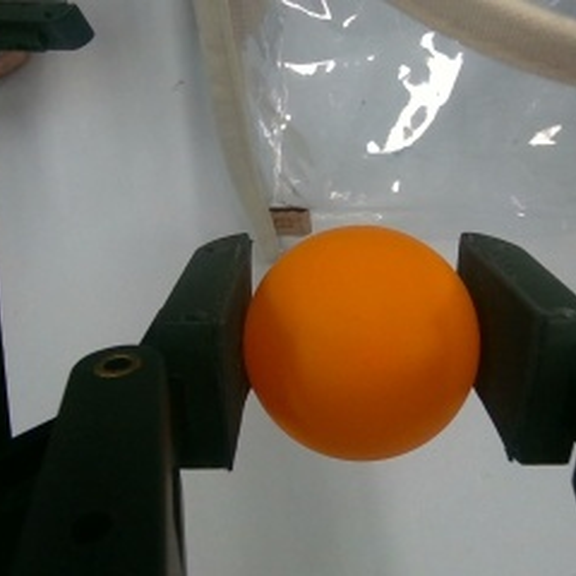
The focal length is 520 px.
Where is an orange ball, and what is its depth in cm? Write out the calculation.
Position in the image: (358, 322)
Edges: (362, 226), (362, 459)
Size in the image = 459 - 226 = 233 px
Physical size ≈ 4.3 cm
Depth = focal length * physical size / size in the image = 520 * 4.3 / 233 = 9.6 cm
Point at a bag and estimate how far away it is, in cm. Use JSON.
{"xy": [438, 118], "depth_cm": 28.6}
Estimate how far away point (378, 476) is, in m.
0.263
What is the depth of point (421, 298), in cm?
9.1
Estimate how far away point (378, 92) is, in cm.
29.5
